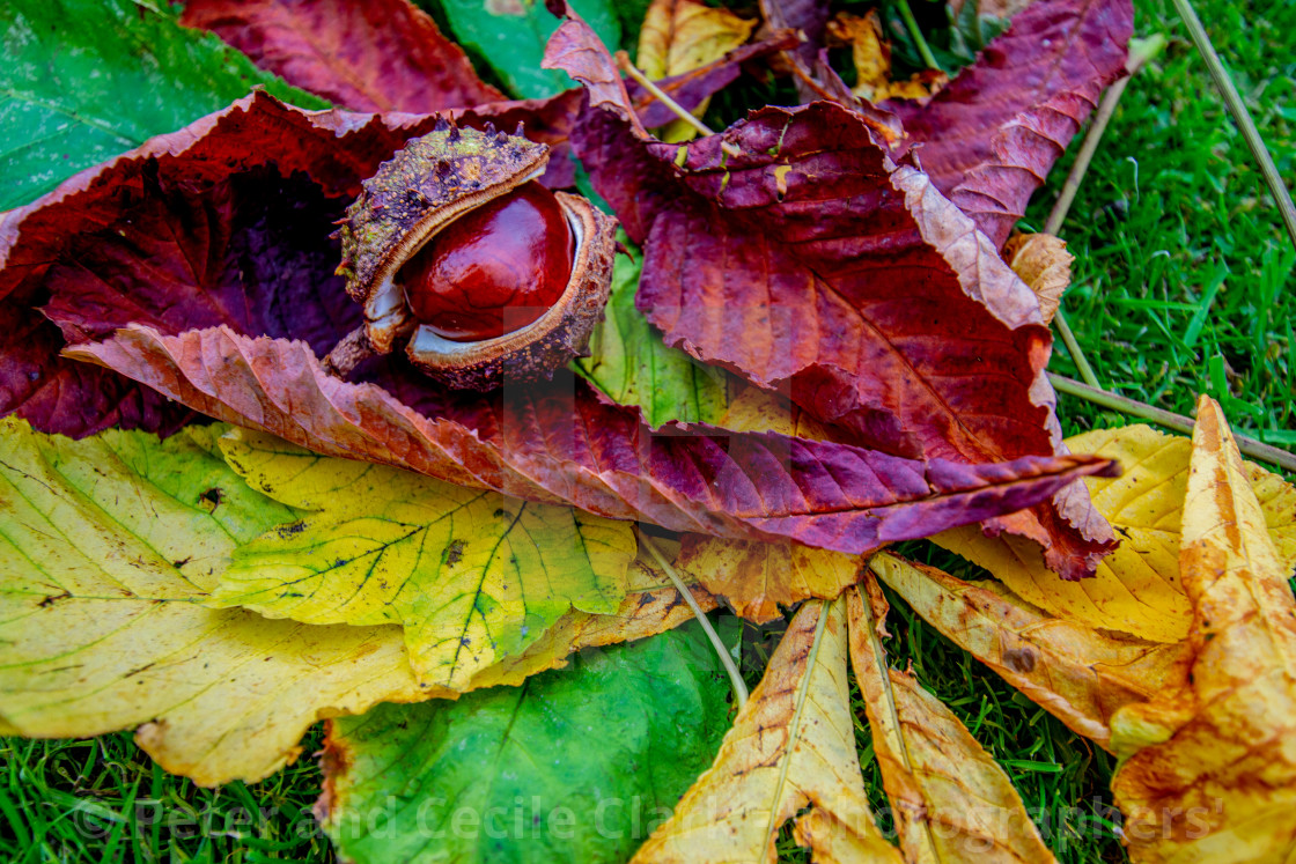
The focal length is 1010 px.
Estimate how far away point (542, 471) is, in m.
0.180
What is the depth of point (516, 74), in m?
0.250
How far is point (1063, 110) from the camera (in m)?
0.220
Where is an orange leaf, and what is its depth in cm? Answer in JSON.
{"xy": [1038, 648], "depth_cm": 18.4}
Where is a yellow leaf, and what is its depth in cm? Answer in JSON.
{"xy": [418, 559], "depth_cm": 19.1}
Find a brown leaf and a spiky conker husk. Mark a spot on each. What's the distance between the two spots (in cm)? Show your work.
Brown leaf: at (833, 288), depth ≈ 20.2 cm
Spiky conker husk: at (439, 204), depth ≈ 18.6 cm
Offset across the image ≈ 7.7 cm
Depth offset = 20.2 - 18.6 = 1.6 cm
Straight-line distance = √(offset across the image² + depth offset²) = √(7.7² + 1.6²) = 7.9 cm
